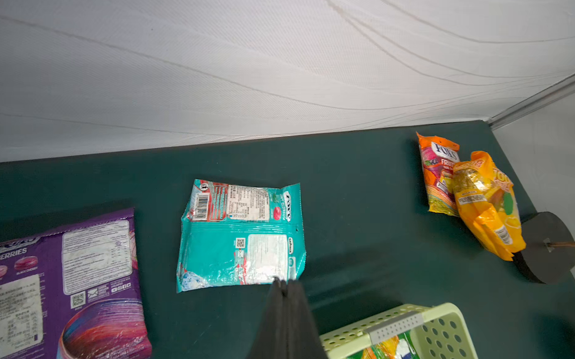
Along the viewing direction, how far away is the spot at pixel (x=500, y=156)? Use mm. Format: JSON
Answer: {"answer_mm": 548}
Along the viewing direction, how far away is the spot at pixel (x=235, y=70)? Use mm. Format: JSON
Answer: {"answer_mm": 224}
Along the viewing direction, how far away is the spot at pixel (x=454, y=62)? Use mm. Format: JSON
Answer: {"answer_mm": 312}
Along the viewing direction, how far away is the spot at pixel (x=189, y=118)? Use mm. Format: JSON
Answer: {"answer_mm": 273}
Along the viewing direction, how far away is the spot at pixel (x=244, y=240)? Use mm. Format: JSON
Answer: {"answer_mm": 271}
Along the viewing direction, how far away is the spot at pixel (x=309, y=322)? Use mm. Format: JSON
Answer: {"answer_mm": 70}
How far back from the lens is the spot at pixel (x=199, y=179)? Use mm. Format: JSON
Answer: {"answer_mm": 293}
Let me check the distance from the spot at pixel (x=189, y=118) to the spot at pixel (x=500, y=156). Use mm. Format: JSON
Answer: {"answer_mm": 747}
